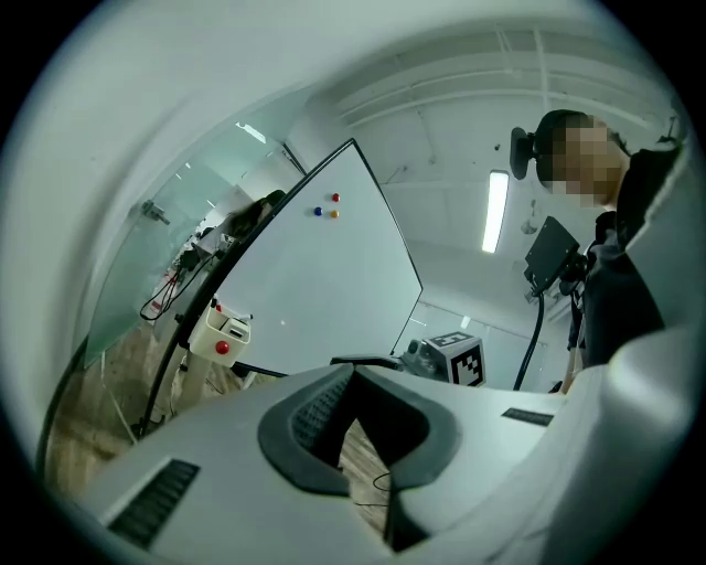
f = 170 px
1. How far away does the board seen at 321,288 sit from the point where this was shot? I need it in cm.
Approximately 60.3 centimeters.
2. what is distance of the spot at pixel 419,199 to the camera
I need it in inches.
It's about 108.0 inches away.
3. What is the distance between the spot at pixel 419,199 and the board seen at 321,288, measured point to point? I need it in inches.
About 116.0 inches.
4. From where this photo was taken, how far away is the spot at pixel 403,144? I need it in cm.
197.0 centimeters.
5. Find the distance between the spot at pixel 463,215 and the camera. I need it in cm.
Maybe 248.5 centimeters.
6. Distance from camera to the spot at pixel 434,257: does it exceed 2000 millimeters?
yep
